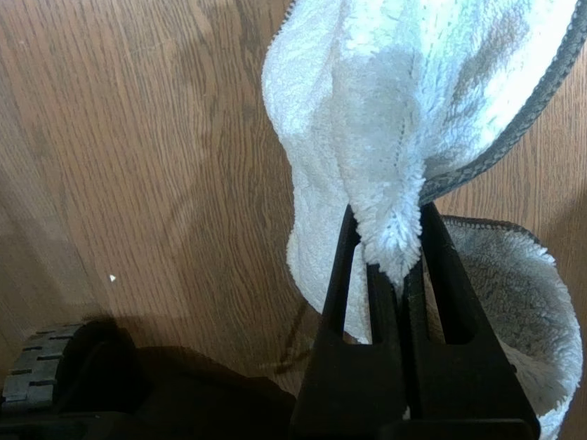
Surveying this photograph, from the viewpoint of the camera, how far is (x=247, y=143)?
46.4 centimetres

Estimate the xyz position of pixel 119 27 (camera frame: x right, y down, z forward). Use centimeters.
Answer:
(-15.6, -17.5, 43.2)

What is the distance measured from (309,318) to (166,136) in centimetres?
26.0

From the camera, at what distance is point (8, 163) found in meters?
0.50

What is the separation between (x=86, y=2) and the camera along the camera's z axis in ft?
1.40

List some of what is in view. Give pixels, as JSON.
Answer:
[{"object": "pale blue-green cloth", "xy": [406, 70]}]

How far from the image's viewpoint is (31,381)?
0.46m

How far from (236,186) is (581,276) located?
411 millimetres

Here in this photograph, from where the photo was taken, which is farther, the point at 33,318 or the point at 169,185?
the point at 33,318

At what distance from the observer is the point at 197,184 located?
0.49 metres

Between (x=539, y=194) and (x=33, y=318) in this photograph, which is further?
(x=33, y=318)

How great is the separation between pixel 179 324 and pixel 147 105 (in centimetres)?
26.0

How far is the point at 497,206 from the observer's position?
475mm

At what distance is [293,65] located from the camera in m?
0.18

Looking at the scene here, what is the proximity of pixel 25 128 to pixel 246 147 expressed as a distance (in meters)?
0.22

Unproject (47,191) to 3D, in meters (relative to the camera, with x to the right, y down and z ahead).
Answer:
(-0.257, -0.030, 0.512)

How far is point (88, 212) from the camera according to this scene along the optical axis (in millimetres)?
517
